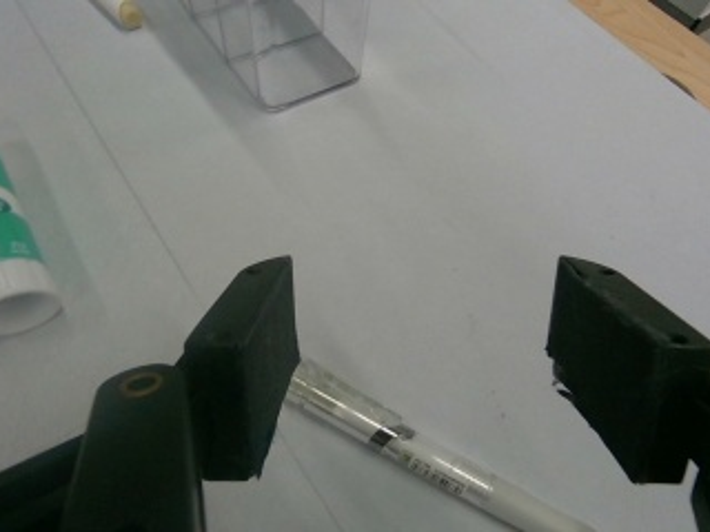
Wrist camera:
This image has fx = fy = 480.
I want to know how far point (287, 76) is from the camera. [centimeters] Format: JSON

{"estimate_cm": 22.9}

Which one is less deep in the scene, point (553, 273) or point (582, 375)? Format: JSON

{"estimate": "point (582, 375)"}

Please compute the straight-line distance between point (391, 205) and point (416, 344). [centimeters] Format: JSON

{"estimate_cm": 6.7}

